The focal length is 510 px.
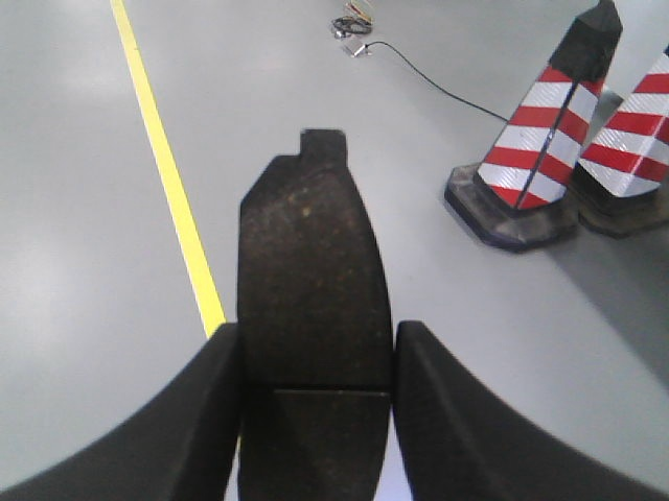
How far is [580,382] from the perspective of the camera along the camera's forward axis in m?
1.281

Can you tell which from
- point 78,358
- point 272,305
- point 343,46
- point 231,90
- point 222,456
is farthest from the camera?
point 343,46

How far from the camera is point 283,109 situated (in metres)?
1.993

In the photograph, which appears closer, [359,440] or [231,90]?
[359,440]

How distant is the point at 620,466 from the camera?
3.734 feet

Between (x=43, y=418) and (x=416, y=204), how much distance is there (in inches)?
46.39

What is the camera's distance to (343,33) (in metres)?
2.493

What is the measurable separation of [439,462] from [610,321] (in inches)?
61.73

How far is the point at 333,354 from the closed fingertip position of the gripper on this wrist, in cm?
1.1

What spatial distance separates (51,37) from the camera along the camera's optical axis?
2.163m

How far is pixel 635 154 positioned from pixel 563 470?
1.821m

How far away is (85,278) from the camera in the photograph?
52.56 inches

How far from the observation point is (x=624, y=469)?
1135 millimetres

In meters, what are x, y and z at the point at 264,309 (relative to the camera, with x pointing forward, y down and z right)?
(0.129, 0.020, -0.014)

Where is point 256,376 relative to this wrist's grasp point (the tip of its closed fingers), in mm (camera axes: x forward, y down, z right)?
(9, 7, -16)

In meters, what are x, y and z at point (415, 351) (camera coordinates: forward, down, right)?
(0.101, 0.024, 0.019)

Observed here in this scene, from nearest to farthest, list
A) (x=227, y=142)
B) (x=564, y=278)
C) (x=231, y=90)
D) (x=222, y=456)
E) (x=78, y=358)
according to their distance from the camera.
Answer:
(x=222, y=456), (x=78, y=358), (x=564, y=278), (x=227, y=142), (x=231, y=90)

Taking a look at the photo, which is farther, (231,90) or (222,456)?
(231,90)

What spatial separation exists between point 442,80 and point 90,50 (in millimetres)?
1491

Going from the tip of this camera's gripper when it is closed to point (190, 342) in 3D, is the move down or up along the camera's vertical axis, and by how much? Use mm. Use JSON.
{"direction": "down", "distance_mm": 242}

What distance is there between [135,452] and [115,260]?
1.411 m

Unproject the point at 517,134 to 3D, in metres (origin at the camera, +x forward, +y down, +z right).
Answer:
(1.512, -0.278, 0.581)

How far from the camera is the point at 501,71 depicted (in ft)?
7.931

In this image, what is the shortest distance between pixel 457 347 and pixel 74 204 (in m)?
1.143

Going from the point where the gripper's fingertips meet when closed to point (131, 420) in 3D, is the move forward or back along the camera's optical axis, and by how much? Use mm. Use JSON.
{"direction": "back", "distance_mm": 40}

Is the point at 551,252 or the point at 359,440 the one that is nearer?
the point at 359,440

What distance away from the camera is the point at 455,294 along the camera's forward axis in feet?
4.709
